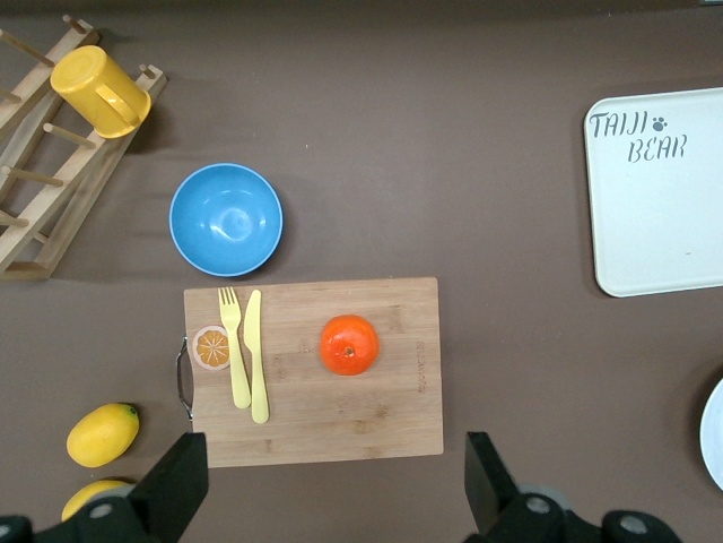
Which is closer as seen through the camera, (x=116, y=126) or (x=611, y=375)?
(x=116, y=126)

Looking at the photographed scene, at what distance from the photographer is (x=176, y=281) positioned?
57.8cm

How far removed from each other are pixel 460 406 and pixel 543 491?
0.156m

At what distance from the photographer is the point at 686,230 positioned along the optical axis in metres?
0.595

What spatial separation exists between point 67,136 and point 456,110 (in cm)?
46.5

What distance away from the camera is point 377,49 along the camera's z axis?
57.4cm

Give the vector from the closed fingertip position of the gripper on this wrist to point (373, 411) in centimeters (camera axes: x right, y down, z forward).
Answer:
(2.1, 11.5, 41.3)

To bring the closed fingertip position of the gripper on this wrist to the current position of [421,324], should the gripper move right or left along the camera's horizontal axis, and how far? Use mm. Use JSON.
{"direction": "right", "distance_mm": 85}

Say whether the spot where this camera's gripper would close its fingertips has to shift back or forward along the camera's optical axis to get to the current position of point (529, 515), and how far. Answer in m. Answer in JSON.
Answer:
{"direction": "back", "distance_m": 0.064}

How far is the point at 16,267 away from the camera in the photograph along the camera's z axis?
20.33 inches

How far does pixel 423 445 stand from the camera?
0.581m

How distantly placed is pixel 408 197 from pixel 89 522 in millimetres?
524

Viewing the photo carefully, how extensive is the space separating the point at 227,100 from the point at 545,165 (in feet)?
1.412

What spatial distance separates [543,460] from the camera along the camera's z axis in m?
0.604

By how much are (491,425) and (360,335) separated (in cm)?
23.6

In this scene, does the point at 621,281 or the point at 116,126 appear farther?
the point at 621,281

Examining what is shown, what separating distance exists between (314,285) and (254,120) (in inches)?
9.06

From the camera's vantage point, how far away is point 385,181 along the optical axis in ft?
1.907

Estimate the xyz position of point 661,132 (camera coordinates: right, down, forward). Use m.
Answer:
(0.402, -0.195, 0.588)

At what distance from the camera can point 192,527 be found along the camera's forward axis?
0.592 m

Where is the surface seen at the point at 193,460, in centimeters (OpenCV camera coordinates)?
(-5.5, 5.9, 13.9)

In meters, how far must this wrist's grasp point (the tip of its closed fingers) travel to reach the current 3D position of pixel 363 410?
0.428

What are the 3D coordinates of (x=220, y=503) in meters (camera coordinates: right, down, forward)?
(-0.197, 0.310, 0.593)

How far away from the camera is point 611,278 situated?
593mm

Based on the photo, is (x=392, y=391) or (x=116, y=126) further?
(x=392, y=391)
